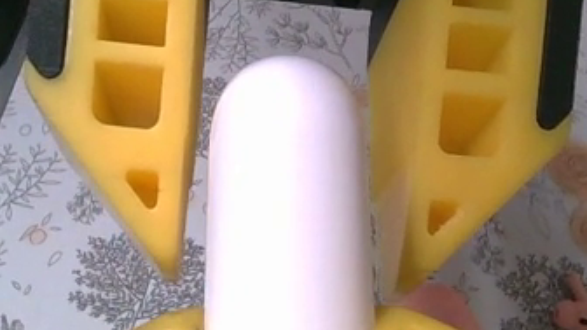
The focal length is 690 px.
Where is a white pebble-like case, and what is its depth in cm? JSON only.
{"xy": [290, 297], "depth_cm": 7.7}
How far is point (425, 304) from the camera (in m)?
0.30
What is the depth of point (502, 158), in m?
0.11
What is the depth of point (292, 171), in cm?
8.3
